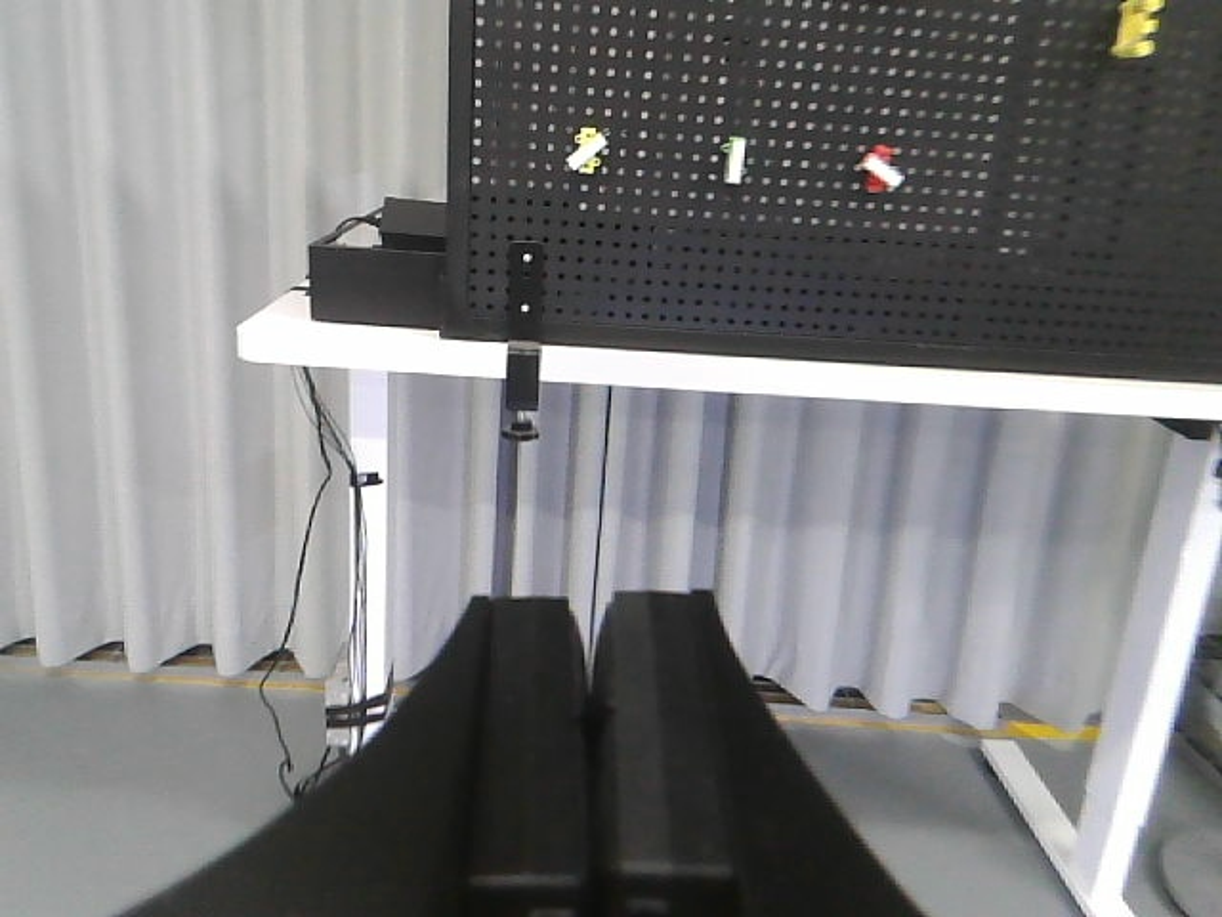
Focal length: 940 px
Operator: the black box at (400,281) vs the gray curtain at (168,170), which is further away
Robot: the gray curtain
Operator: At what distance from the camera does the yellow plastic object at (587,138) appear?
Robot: around 800 millimeters
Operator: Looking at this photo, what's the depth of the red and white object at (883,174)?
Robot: around 809 millimeters
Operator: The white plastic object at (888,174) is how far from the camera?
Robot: around 808 millimeters
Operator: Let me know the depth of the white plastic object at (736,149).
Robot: around 797 millimeters
